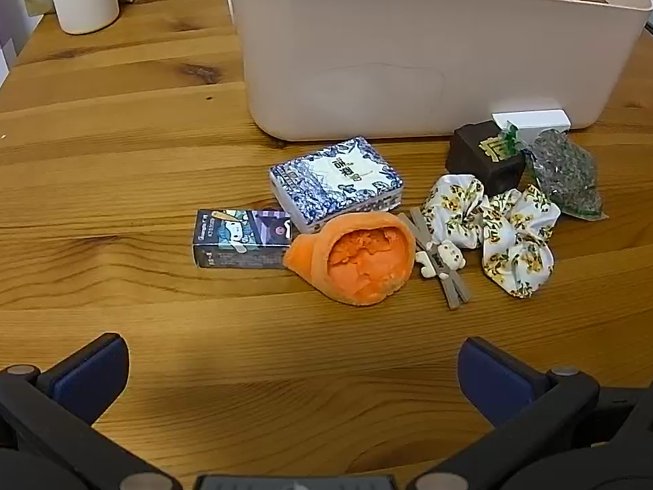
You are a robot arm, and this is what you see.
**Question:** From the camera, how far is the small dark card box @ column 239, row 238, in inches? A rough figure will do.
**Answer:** 10 in

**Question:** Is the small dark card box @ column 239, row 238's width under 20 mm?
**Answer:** no

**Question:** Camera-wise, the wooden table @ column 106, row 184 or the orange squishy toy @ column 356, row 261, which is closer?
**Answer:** the orange squishy toy

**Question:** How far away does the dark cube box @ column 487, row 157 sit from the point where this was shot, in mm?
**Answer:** 274 mm

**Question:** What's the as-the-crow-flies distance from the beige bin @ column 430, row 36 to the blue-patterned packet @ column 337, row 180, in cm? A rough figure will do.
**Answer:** 10 cm

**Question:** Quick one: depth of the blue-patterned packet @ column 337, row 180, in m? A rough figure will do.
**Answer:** 0.27 m

